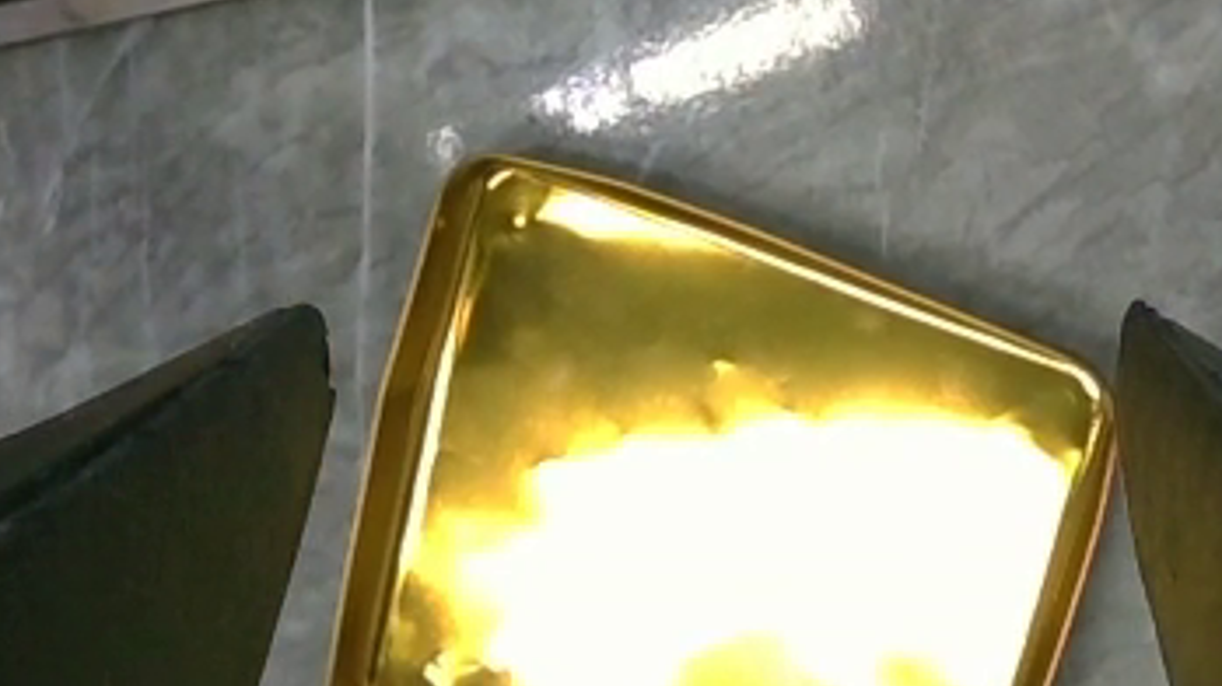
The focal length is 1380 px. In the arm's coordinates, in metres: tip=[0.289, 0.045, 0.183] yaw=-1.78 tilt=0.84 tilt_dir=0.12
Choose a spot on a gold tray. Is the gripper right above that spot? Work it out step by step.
Gold tray: at (730, 523)
Spot straight below the gripper: (1011, 188)
Error right in the image ≈ -0.069 m
Error up in the image ≈ -0.086 m
Image right, in the arm's axes = (cos(yaw), sin(yaw)) = (cos(-1.78), sin(-1.78)) = (-0.208, -0.978)
Image up, in the arm's axes = (-sin(yaw), cos(yaw)) = (0.978, -0.208)
Move = error right × image right + error up × image up = -0.069 × (-0.208, -0.978) + (-0.086) × (0.978, -0.208) = (-0.070, 0.085) m
Target = tip + move = (0.289, 0.045) + (-0.070, 0.085) = (0.219, 0.130) m
Length of the move = √((-0.070)² + 0.085²) = 0.110 m
Lined up (within 0.02 m)? 0.110 ≥ 0.02, so no
